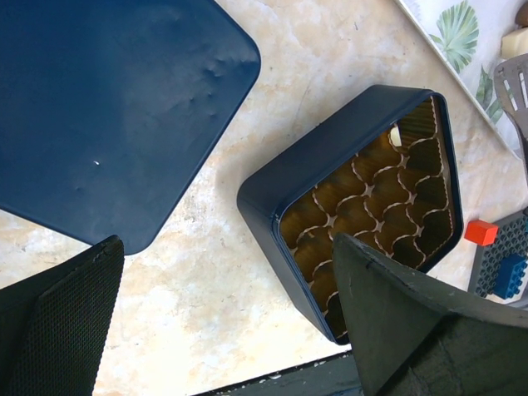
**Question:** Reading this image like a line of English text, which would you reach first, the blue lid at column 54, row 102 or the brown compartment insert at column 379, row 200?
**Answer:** The blue lid.

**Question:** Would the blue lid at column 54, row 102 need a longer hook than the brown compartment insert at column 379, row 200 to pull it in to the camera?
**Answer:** No.

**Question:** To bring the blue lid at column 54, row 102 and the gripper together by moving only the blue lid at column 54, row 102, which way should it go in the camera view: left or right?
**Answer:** Right.

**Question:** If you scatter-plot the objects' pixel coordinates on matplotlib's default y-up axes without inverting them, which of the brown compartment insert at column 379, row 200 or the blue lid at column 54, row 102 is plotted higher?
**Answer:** The brown compartment insert.

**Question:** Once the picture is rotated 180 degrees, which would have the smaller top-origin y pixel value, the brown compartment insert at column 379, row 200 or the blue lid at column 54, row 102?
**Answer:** The brown compartment insert.

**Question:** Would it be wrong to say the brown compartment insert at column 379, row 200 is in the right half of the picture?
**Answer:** No.

